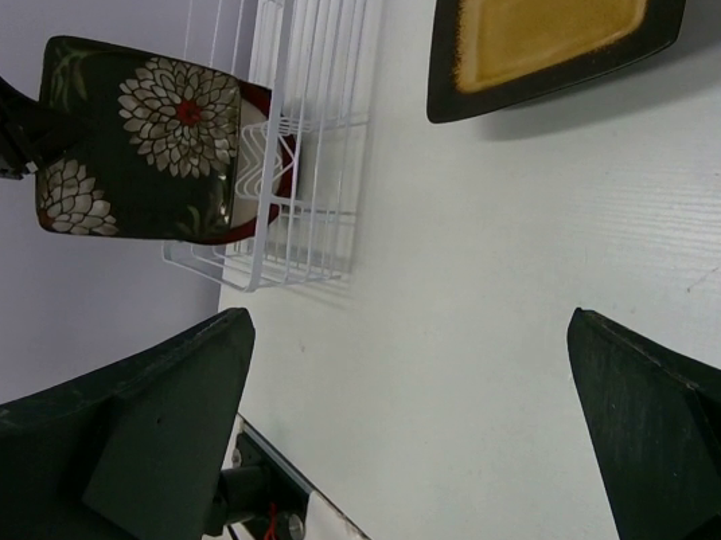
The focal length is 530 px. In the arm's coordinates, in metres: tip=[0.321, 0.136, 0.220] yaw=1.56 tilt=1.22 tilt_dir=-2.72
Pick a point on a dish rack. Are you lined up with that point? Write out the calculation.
Dish rack: pixel (287, 18)
Where the gripper would land, going straight down: (713, 324)
Gap right in the picture: about -0.302 m
Gap up in the picture: about 0.289 m
Picture right, in the arm's axes = (cos(yaw), sin(yaw)) = (cos(1.56), sin(1.56)) = (0.011, 1.000)
Picture up, in the arm's axes = (-sin(yaw), cos(yaw)) = (-1.000, 0.011)
Move = gap right * picture right + gap up * picture up = -0.302 * (0.011, 1.000) + 0.289 * (-1.000, 0.011) = (-0.292, -0.299) m
Goal = tip + move = (0.321, 0.136) + (-0.292, -0.299) = (0.029, -0.163) m
Distance to move = sqrt((-0.292)^2 + (-0.299)^2) = 0.418 m
Lined up (within 0.02 m)? 0.418 >= 0.02, so no
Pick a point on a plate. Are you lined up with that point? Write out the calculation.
Plate: pixel (548, 7)
Where the gripper would land, going straight down: (713, 324)
Gap right in the picture: about -0.073 m
Gap up in the picture: about 0.215 m
Picture right, in the arm's axes = (cos(yaw), sin(yaw)) = (cos(1.56), sin(1.56)) = (0.011, 1.000)
Picture up, in the arm's axes = (-sin(yaw), cos(yaw)) = (-1.000, 0.011)
Move = gap right * picture right + gap up * picture up = -0.073 * (0.011, 1.000) + 0.215 * (-1.000, 0.011) = (-0.216, -0.071) m
Goal = tip + move = (0.321, 0.136) + (-0.216, -0.071) = (0.105, 0.065) m
Distance to move = sqrt((-0.216)^2 + (-0.071)^2) = 0.227 m
Lined up (within 0.02 m)? 0.227 >= 0.02, so no
